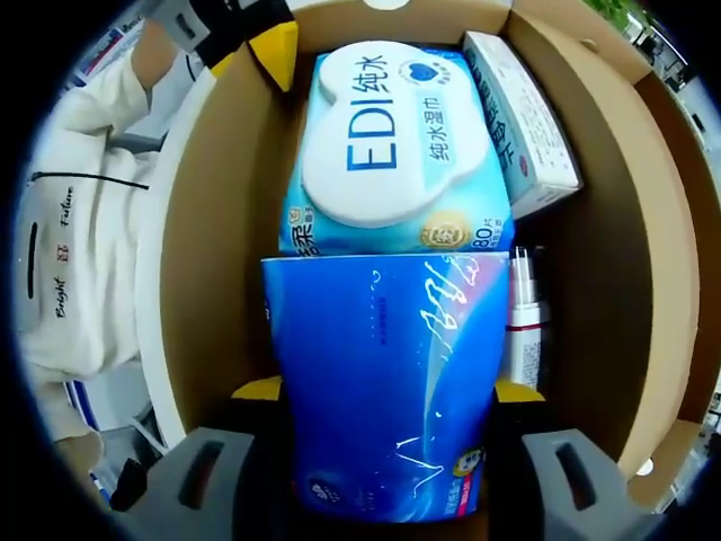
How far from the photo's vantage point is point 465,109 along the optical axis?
2.99 inches

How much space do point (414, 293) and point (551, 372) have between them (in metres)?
0.092

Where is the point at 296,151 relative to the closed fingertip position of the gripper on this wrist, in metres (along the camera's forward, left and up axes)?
(0.018, 0.069, 0.142)

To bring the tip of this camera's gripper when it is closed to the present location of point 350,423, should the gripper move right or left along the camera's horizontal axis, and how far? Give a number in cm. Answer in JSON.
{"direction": "left", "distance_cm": 2.1}

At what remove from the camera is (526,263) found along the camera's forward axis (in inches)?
4.06

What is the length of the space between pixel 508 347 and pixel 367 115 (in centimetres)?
12.0

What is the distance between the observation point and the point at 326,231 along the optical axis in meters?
0.085

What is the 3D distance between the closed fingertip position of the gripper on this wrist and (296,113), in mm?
188

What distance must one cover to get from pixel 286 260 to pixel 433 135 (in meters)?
0.072

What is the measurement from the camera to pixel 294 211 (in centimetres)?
8.6

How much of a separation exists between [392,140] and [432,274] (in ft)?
0.163

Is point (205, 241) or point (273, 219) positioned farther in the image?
point (273, 219)

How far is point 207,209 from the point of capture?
70 millimetres

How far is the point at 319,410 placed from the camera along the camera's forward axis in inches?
3.04

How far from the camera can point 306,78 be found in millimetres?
124

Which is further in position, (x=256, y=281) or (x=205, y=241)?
(x=256, y=281)

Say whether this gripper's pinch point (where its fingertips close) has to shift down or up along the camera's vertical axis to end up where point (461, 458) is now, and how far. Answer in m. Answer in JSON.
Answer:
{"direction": "down", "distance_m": 0.020}

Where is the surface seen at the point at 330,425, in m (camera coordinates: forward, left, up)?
(0.076, 0.018, -0.057)

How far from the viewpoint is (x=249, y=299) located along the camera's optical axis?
0.096 metres

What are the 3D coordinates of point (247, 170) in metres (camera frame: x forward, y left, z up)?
(0.093, 0.062, 0.049)

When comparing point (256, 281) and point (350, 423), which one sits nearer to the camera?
point (350, 423)

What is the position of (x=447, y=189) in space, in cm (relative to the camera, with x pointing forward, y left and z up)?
(7.5, -2.4, 2.9)

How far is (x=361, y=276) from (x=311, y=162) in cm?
4.5

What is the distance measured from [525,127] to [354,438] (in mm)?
140

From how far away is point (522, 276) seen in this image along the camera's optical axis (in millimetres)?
103
